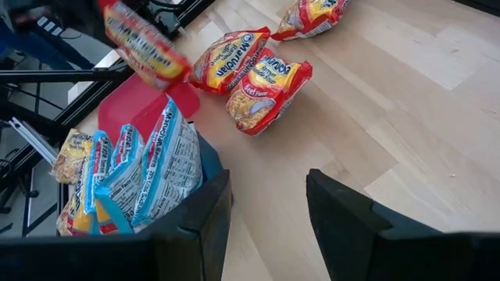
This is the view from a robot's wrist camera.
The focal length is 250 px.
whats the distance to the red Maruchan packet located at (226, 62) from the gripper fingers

From the end effector fingertips to the red Maruchan packet located at (226, 62) it is 0.326 m.

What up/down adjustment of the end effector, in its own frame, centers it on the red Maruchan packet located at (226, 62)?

The up/down offset of the red Maruchan packet located at (226, 62) from the tool axis, in the tool frame, is 0.030 m up.

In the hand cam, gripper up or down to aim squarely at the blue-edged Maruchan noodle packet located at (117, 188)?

In the wrist camera frame, the gripper points at the blue-edged Maruchan noodle packet located at (117, 188) by going down.

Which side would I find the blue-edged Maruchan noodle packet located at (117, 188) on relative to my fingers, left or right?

Relative to the end effector, the blue-edged Maruchan noodle packet located at (117, 188) falls on the left.

